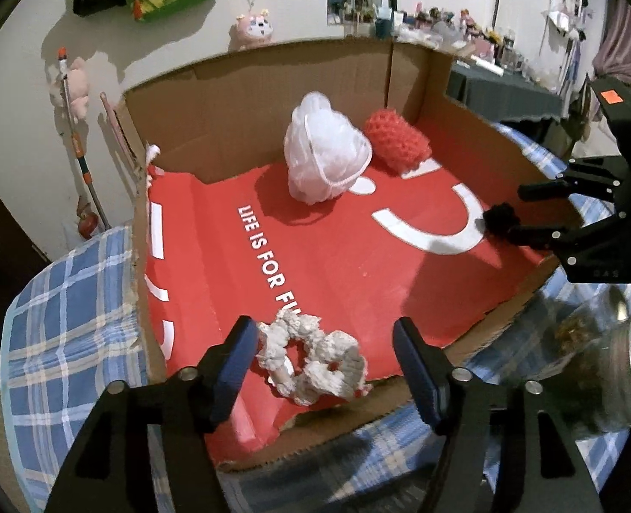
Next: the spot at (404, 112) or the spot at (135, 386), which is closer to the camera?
The spot at (135, 386).
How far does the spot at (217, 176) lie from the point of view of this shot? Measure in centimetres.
26.3cm.
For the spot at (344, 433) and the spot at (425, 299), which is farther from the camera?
The spot at (425, 299).
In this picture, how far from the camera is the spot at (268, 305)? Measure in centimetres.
18.5cm.
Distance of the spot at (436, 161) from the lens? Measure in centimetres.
29.5cm.
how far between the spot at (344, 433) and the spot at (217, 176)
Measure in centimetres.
26.2cm.
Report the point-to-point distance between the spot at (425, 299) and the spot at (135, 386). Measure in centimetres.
22.8cm.
